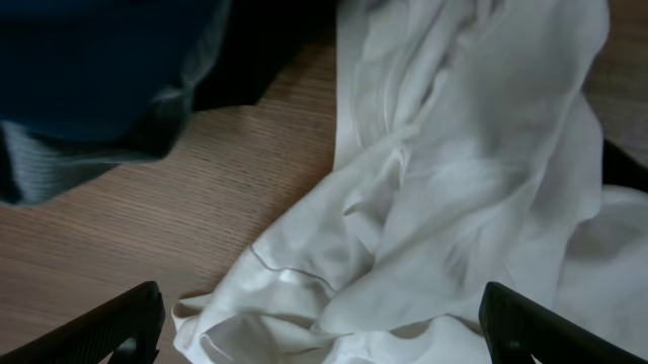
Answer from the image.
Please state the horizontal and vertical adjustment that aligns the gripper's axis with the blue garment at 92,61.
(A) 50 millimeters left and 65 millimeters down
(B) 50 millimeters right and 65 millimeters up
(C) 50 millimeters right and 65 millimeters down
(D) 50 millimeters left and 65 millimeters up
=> D
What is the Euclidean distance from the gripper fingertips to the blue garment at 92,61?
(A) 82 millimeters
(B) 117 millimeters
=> A
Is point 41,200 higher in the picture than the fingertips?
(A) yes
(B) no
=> A
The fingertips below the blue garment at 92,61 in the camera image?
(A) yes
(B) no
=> A
